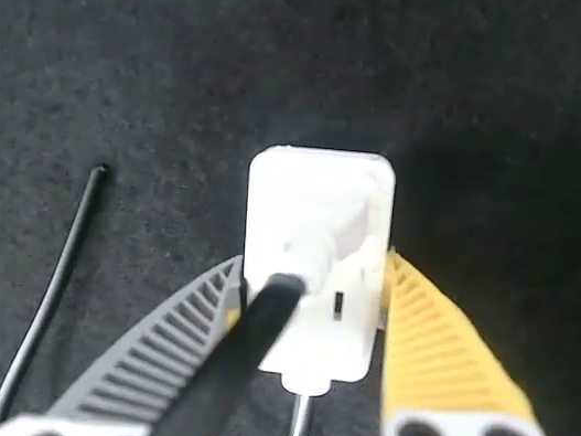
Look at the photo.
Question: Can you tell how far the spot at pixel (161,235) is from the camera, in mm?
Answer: 139 millimetres

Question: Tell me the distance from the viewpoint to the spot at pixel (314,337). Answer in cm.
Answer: 11.5 centimetres

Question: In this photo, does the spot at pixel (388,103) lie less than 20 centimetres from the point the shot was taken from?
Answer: Yes

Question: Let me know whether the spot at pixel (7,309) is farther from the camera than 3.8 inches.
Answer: Yes

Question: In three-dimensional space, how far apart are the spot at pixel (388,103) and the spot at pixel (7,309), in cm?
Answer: 12.7 centimetres

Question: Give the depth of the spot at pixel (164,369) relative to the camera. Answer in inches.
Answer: 3.6 inches

